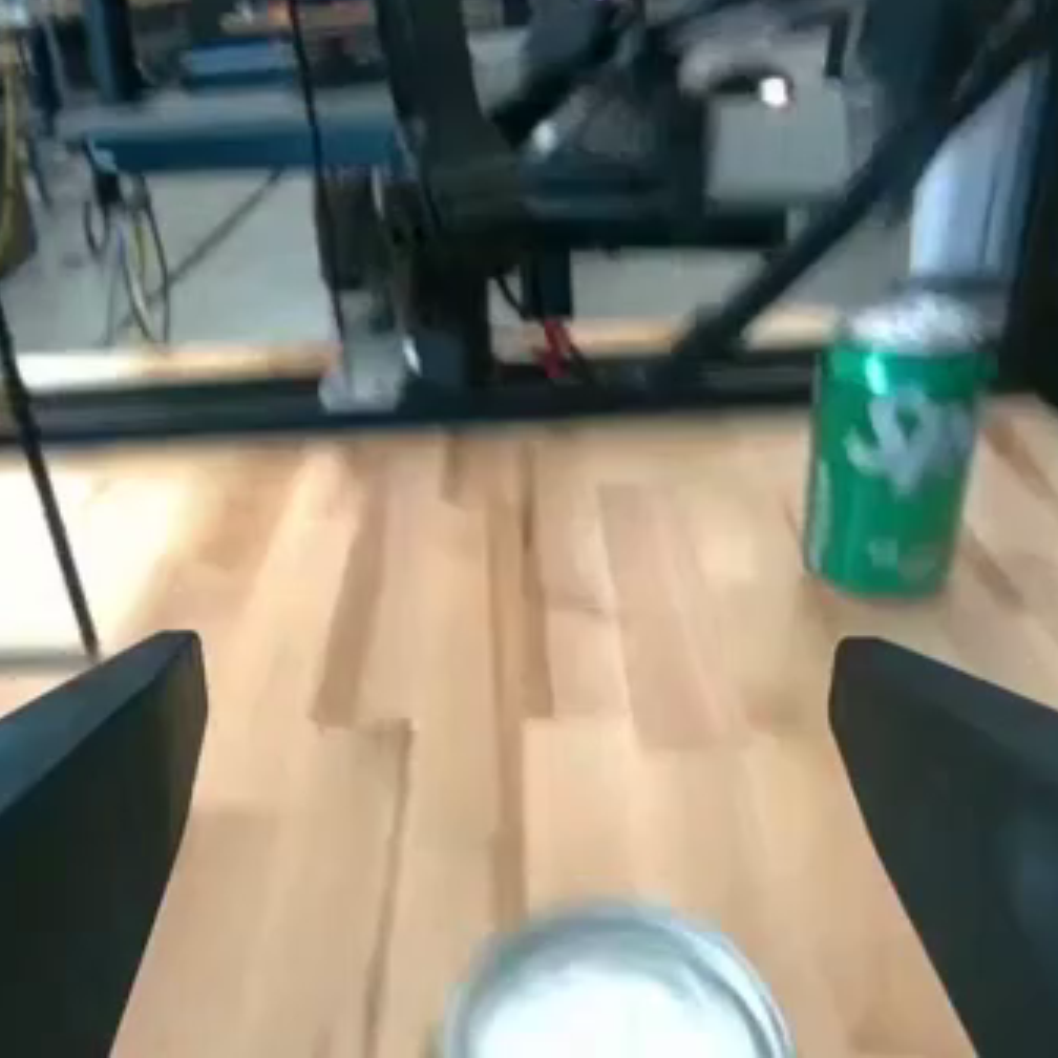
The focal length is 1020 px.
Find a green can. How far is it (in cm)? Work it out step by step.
Position in the image: (905, 376)
Endpoints: (858, 594), (921, 295)
Apparent size = sqrt((921 - 858)**2 + (594 - 295)**2) = 306 px
Actual size ~ 13.1 cm
Distance from the camera = focal length * actual size / apparent size = 1020 * 13.1 / 306 = 43.7 cm
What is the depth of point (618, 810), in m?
0.36
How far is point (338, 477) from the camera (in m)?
0.61
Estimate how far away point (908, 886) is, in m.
0.09
